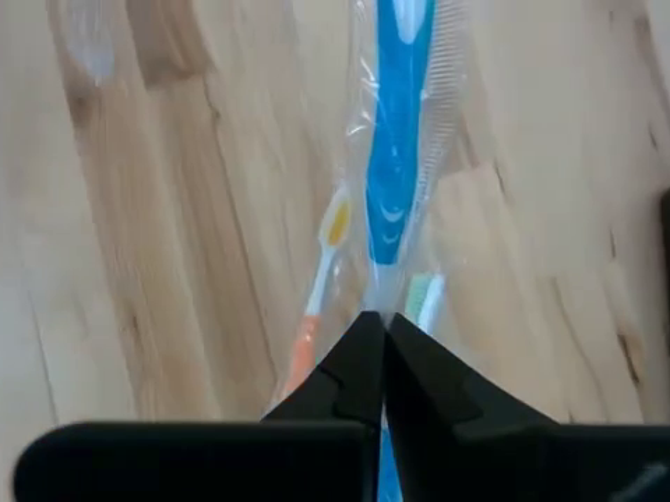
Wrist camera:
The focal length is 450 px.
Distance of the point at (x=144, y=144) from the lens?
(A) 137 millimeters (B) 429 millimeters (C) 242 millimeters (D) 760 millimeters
C
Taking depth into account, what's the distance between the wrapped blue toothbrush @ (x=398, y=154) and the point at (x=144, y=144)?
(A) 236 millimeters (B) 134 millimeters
B
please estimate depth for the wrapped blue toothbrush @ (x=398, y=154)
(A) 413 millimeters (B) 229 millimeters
B
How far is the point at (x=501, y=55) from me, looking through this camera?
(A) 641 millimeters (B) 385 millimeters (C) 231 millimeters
C
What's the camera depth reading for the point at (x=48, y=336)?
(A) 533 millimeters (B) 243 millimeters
B
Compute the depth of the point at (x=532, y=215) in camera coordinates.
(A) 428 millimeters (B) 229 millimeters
B
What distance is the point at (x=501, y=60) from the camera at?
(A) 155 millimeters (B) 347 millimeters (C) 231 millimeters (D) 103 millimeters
C
